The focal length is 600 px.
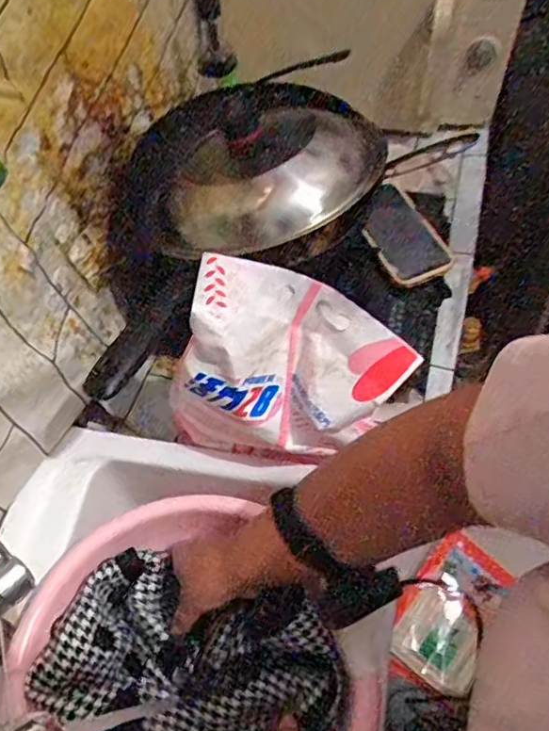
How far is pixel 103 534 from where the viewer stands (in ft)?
1.948

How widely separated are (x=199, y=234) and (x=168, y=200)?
7.8 centimetres

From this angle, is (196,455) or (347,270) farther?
(347,270)

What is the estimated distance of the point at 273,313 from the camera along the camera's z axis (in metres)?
0.565

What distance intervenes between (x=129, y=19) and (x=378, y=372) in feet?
1.690

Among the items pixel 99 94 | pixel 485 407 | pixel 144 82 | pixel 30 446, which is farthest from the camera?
pixel 144 82

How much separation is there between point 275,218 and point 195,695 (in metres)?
0.489

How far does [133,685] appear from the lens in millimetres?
542

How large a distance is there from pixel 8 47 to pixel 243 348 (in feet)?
1.068

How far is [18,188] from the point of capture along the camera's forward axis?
1.829 ft

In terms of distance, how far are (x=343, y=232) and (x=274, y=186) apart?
0.098 metres

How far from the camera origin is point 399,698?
482mm

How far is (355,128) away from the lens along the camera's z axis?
68.2 centimetres

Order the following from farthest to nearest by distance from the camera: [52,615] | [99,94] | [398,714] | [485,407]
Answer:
1. [99,94]
2. [52,615]
3. [398,714]
4. [485,407]

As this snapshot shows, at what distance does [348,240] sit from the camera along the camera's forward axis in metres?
0.707

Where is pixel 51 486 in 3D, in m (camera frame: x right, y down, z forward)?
(-0.249, 0.135, 0.648)

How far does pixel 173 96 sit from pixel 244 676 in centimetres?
73.7

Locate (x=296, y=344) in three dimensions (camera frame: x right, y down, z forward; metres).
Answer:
(0.021, -0.019, 0.584)

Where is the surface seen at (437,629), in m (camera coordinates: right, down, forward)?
(0.136, 0.220, 0.485)

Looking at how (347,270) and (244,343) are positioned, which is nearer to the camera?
(244,343)

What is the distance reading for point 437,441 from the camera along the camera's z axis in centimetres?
46.3

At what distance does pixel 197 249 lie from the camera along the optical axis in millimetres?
648

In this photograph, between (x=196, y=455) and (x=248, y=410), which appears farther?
(x=196, y=455)
